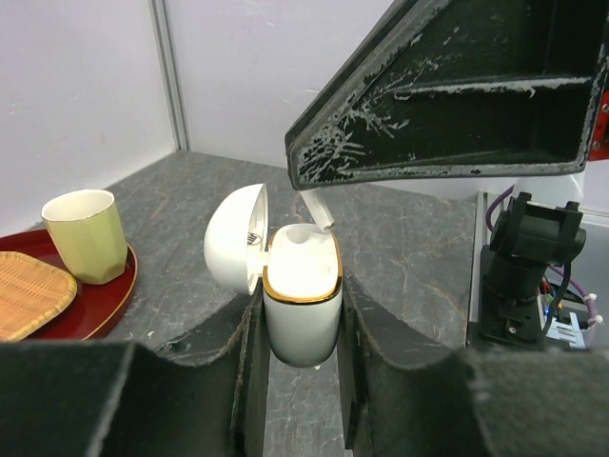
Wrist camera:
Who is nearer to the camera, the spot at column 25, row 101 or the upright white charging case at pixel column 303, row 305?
The upright white charging case at pixel column 303, row 305.
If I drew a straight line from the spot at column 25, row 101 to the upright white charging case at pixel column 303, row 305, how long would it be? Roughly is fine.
74 cm.
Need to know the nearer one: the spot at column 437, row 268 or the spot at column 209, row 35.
The spot at column 437, row 268.
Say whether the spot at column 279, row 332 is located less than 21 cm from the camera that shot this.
Yes.
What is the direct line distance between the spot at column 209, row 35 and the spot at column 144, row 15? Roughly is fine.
14 cm.
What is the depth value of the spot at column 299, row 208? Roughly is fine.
69 cm.
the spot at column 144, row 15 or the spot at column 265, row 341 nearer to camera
The spot at column 265, row 341.
